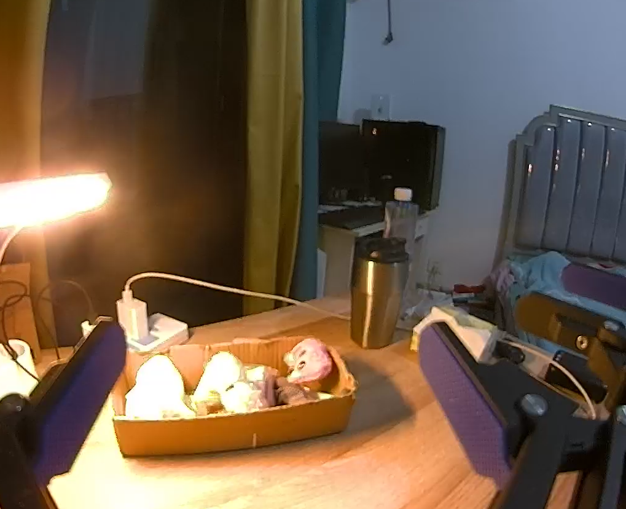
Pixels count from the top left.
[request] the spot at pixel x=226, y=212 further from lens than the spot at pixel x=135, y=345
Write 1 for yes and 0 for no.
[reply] 1
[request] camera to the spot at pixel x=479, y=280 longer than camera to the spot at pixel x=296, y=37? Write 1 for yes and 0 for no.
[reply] 1
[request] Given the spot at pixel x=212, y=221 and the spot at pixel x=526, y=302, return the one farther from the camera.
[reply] The spot at pixel x=212, y=221
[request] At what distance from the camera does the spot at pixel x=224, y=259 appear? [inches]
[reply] 45.0 inches
